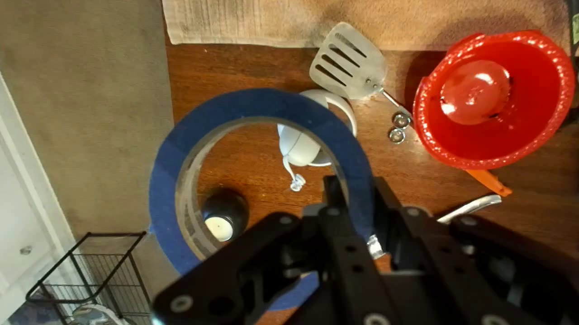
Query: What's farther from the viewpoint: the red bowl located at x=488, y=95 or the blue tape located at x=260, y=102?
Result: The red bowl.
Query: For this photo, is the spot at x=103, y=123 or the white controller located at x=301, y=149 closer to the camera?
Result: The white controller located at x=301, y=149.
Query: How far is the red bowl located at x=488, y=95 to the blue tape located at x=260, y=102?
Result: 331 mm.
